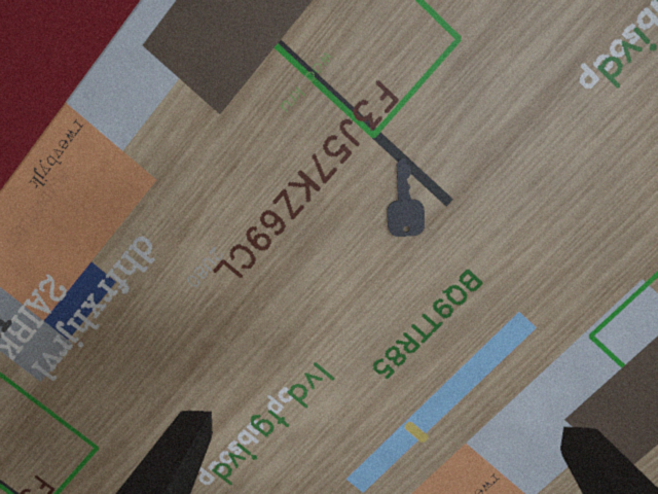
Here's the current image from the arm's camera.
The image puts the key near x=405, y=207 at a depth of 31.5 centimeters.
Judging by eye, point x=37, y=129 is 118.1 centimeters from the camera.
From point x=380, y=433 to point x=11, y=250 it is 27.6 centimeters.
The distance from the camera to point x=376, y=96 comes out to 30.4 centimeters.
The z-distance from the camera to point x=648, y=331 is 33.0 centimeters.
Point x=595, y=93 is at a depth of 30.0 centimeters.
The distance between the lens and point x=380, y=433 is 35.1 centimeters.
